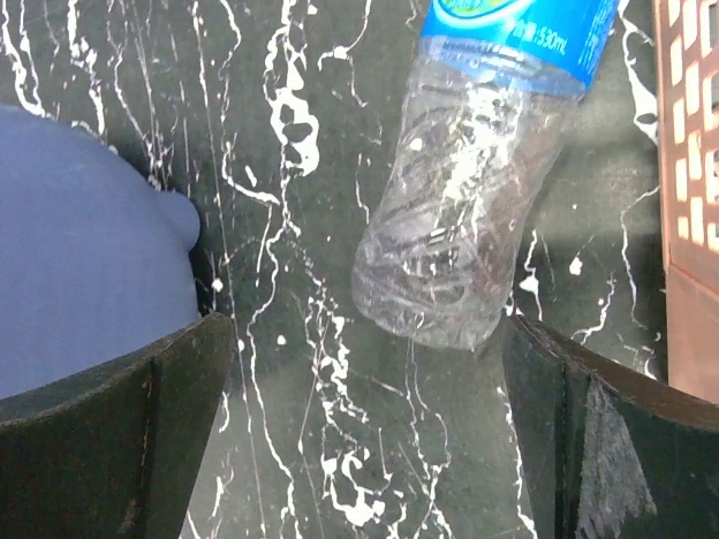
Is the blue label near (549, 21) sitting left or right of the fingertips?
right

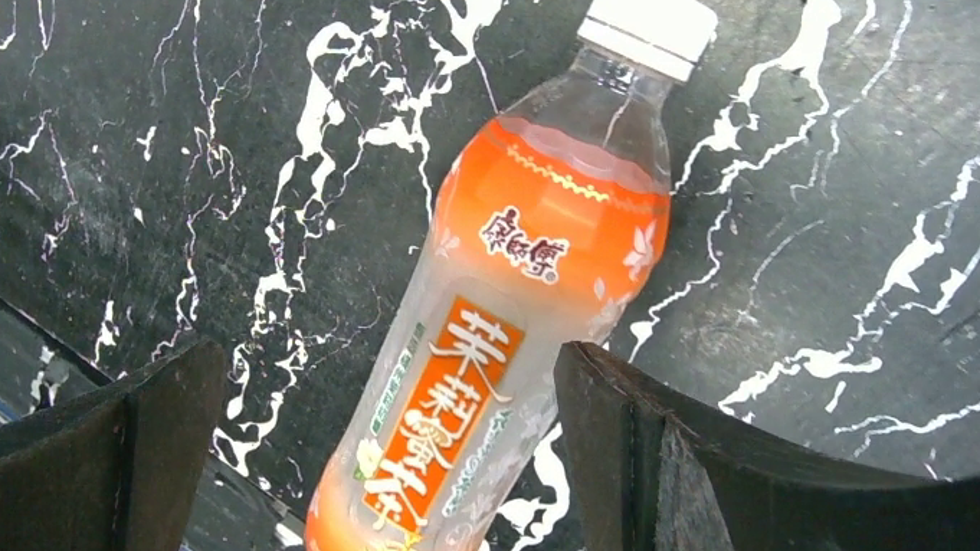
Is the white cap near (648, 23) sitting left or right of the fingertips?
right

